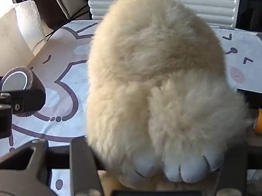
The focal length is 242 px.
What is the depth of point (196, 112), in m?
0.09
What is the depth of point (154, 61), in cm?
9.4
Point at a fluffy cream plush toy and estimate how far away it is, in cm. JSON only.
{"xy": [155, 82], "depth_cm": 9.1}
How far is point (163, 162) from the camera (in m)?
0.08
